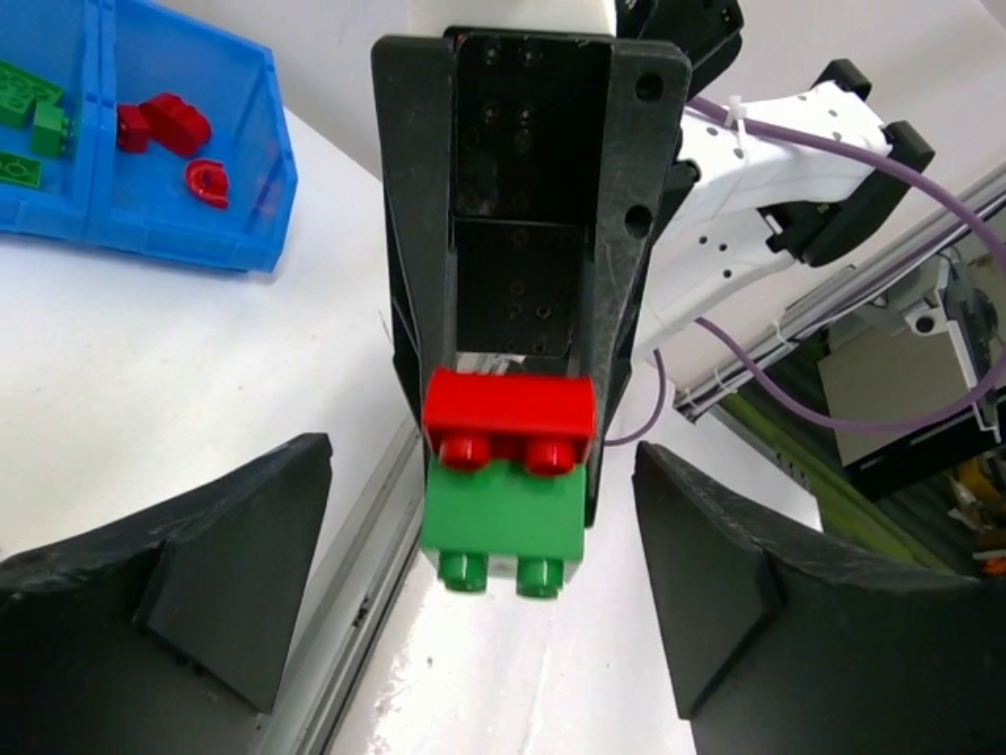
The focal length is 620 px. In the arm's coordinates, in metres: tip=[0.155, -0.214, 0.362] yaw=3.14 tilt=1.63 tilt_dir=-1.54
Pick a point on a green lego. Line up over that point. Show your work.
Green lego: pixel (494, 518)
Where the gripper would land: (172, 749)
Error right in the picture ≈ -0.006 m (as if seen from straight overhead; perspective puts the point's pixel right of the landing spot)
Error up in the picture ≈ -0.029 m (as if seen from straight overhead; perspective puts the point's pixel above the landing spot)
Picture right, in the arm's axes = (cos(yaw), sin(yaw)) = (cos(3.14), sin(3.14)) = (-1.000, 0.002)
Picture up, in the arm's axes = (-sin(yaw), cos(yaw)) = (-0.002, -1.000)
Move = error right · picture right + error up · picture up = -0.006 · (-1.000, 0.002) + (-0.029) · (-0.002, -1.000) = (0.006, 0.029) m
New position = tip + move = (0.155, -0.214) + (0.006, 0.029) = (0.161, -0.185) m
Length of the move = √(0.006² + 0.029²) = 0.030 m
Lined up already (within 0.02 m)? 0.030 ≥ 0.02, so no
